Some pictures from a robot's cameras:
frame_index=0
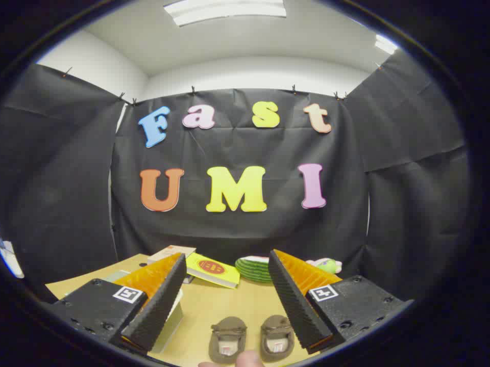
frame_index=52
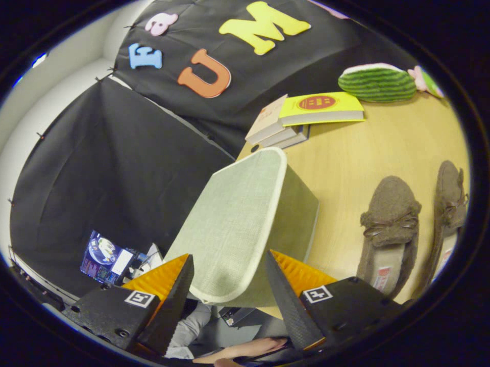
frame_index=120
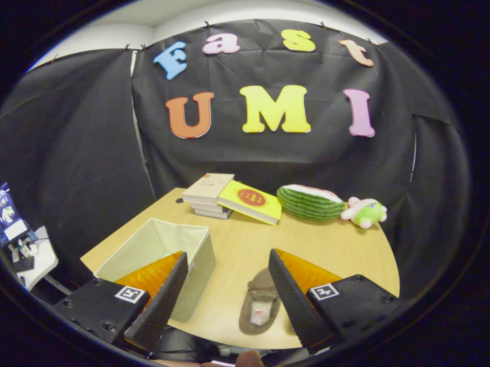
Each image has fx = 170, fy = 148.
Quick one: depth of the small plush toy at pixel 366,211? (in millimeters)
524 mm.
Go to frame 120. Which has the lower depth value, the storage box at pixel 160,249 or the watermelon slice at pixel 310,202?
The storage box.
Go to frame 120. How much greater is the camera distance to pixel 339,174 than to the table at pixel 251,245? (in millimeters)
315 mm.
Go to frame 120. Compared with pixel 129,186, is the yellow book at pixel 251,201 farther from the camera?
No.
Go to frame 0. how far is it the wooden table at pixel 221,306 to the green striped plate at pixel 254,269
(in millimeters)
247 mm.
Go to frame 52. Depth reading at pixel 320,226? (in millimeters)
297 mm.
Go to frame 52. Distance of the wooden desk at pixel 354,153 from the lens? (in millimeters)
336 mm.
